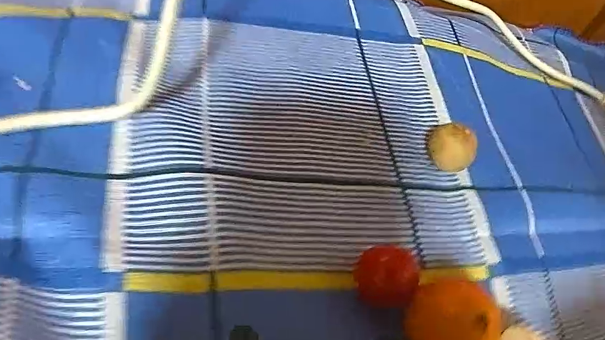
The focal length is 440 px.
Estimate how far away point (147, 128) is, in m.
0.175
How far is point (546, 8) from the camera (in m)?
0.337
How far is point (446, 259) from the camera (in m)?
0.195
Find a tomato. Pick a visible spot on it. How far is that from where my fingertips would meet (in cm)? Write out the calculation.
Where the fingertips would meet: at (317, 337), depth ≈ 13.1 cm
Tomato: at (386, 274), depth ≈ 16.2 cm
Forward = object depth - fingertip depth = 16.2 - 13.1 = 3.1 cm
Right of the fingertips ≈ 2.6 cm
Down from the fingertips ≈ -1.5 cm
Distance = √(forward² + right² + down²) = √(3.1² + 2.6² + (-1.5)²) = 4.3 cm
